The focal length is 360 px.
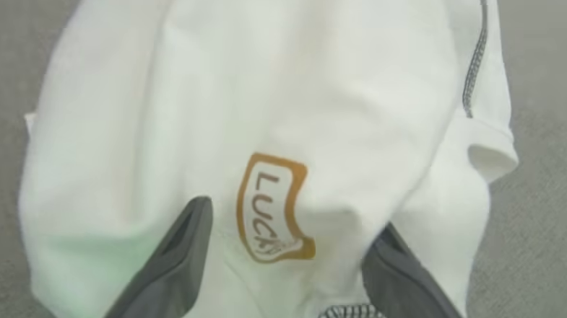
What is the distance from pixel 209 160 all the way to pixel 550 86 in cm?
32.5

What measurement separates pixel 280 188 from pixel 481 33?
0.131 metres

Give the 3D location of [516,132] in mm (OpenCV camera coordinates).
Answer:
(166, -19, 257)

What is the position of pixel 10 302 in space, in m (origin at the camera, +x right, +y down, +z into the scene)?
(-0.104, 0.054, 0.123)

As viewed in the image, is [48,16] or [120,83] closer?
[120,83]

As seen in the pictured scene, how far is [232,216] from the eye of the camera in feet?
0.353

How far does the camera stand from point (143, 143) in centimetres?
10.8

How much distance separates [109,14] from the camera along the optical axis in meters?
0.135

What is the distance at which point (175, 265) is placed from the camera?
0.077 m

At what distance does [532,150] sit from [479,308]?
13.4 centimetres

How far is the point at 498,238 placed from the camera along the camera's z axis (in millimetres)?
208

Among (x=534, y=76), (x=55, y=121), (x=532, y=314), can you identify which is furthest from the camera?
(x=534, y=76)

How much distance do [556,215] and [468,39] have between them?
6.02 inches

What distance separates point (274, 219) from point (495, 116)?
0.417ft

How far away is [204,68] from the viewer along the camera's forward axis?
0.385ft

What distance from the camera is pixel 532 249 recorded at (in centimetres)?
21.5

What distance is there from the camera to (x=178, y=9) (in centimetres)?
12.1

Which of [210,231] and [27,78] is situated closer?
[210,231]

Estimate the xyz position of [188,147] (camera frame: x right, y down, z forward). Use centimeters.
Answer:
(-3.0, -0.4, 10.9)

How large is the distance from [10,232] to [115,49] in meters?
0.086

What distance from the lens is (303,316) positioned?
106 mm

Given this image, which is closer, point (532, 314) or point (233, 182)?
point (233, 182)

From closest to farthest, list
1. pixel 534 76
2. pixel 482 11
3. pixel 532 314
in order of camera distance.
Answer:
pixel 482 11 → pixel 532 314 → pixel 534 76
